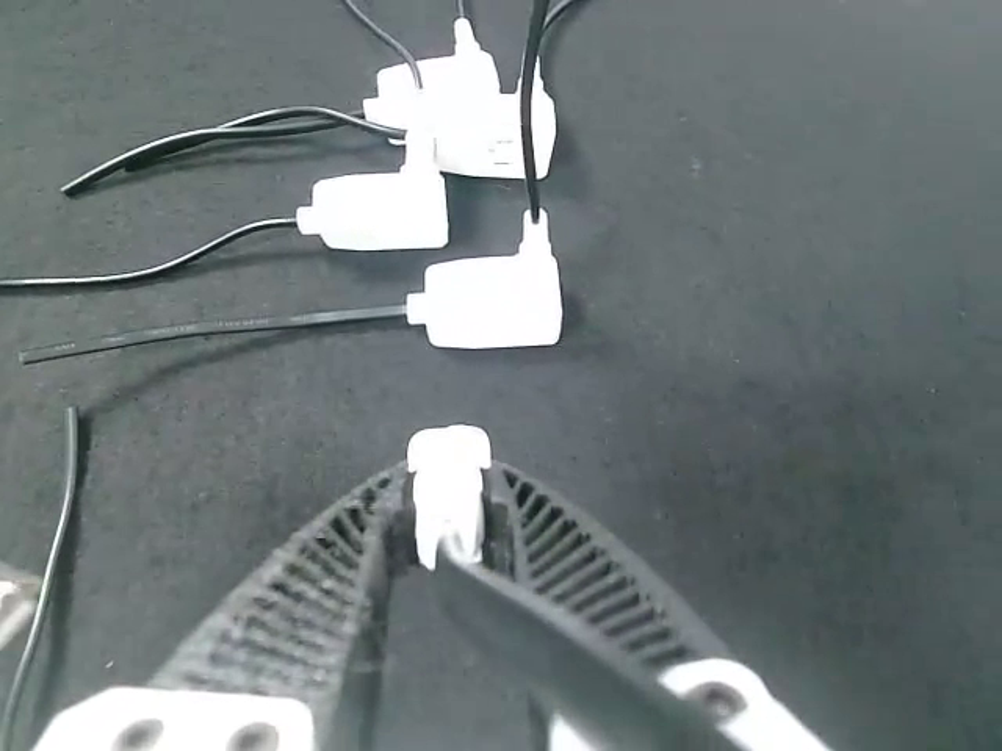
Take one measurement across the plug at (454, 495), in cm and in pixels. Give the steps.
Physical span ~ 1.2 cm
Edges: (414, 500), (482, 493)
Span in pixels = sqrt((482 - 414)**2 + (500 - 493)**2) = 68 px
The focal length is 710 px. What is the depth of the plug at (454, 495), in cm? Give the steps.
Distance from the camera = focal length * physical span / span in pixels = 710 * 1.2 / 68 = 12.5 cm
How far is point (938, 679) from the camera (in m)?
0.218
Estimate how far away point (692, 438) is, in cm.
24.4
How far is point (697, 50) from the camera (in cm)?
30.4
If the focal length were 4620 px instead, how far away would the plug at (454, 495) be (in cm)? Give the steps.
Distance from the camera = focal length * physical span / span in pixels = 4620 * 1.2 / 68 = 81.5 cm
